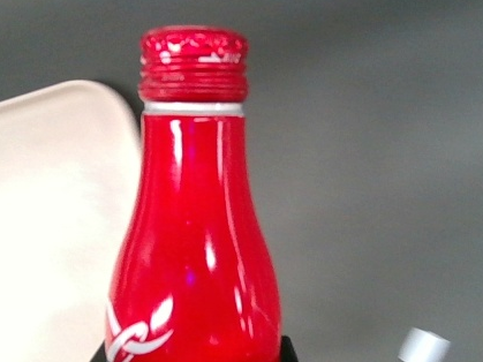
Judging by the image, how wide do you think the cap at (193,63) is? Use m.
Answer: Approximately 0.017 m.
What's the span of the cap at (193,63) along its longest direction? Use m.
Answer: Approximately 0.024 m.
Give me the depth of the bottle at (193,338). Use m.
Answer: Approximately 0.104 m.
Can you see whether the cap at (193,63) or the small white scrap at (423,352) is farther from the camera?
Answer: The small white scrap.
